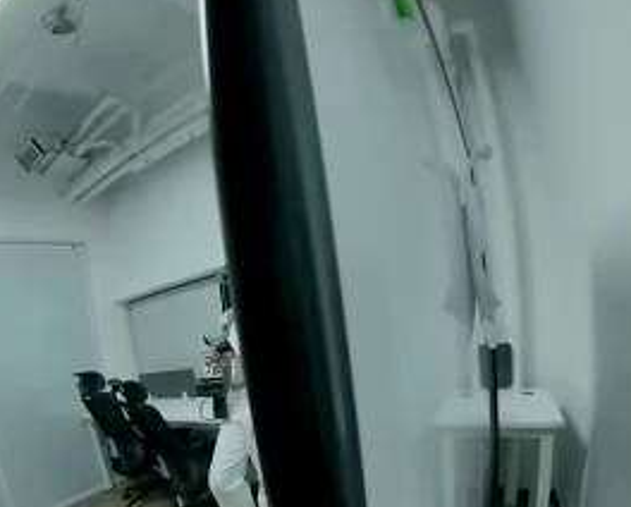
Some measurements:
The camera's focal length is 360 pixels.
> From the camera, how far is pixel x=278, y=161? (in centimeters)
7.6 centimeters.
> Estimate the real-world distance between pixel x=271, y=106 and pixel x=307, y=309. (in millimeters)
44 millimeters.
